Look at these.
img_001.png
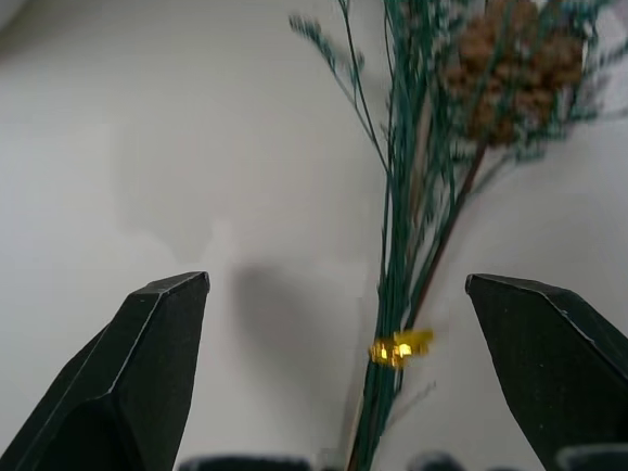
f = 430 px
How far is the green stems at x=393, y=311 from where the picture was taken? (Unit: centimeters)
13.4 centimetres.
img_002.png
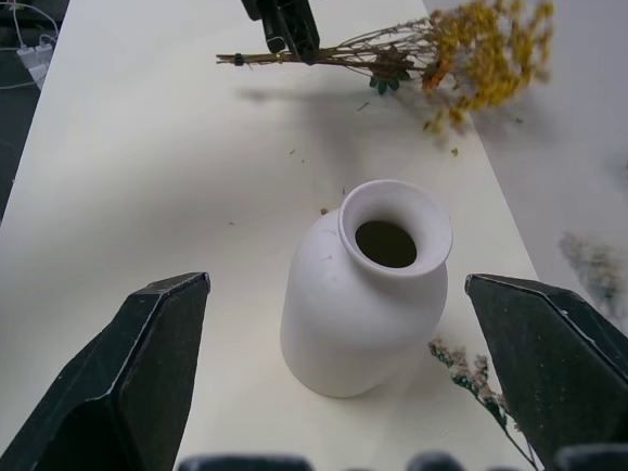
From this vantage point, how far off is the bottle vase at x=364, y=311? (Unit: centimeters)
18.7 centimetres.
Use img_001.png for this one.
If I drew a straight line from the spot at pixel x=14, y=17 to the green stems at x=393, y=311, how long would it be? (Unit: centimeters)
14.6 centimetres.
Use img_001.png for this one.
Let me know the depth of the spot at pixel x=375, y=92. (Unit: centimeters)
14.2 centimetres.
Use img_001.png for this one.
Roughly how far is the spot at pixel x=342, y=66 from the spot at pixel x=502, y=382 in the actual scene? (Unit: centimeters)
10.5 centimetres.
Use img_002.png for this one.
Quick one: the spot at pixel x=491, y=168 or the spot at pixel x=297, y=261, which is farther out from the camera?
The spot at pixel x=491, y=168.
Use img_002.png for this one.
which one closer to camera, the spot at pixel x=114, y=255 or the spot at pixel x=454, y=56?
The spot at pixel x=114, y=255.
